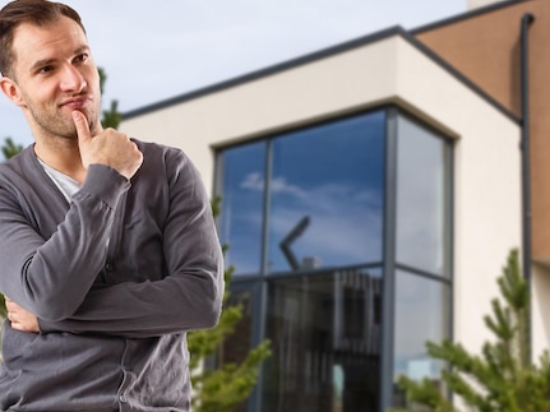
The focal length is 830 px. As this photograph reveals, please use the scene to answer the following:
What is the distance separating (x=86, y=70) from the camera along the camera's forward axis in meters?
1.05

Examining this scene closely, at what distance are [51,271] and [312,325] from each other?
285 inches

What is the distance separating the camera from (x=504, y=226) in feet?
31.3

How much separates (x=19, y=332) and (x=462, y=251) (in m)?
7.77

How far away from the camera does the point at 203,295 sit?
3.50ft

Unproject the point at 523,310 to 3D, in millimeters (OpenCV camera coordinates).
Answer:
(1393, 586, 4593)

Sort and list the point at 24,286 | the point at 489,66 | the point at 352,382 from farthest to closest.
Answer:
the point at 489,66
the point at 352,382
the point at 24,286

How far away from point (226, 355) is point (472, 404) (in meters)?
4.52

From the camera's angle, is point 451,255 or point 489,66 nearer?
point 451,255

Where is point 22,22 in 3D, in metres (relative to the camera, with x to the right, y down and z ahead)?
(-0.31, -0.23, 1.04)

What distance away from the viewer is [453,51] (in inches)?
450

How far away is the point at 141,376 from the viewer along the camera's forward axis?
1040 millimetres

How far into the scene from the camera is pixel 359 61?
8210mm

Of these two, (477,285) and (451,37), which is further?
(451,37)

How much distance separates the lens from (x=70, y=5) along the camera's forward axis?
1095 millimetres

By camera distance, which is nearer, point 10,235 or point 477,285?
point 10,235

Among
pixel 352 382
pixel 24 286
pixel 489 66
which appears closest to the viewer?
pixel 24 286

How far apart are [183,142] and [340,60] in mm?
2370

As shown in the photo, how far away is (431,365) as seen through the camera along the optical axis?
7.83 m

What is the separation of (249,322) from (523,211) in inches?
148

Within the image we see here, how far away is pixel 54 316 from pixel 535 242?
31.6 feet

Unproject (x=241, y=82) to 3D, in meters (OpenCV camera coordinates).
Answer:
(-0.37, -1.38, 9.31)

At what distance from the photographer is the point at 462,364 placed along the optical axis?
458cm
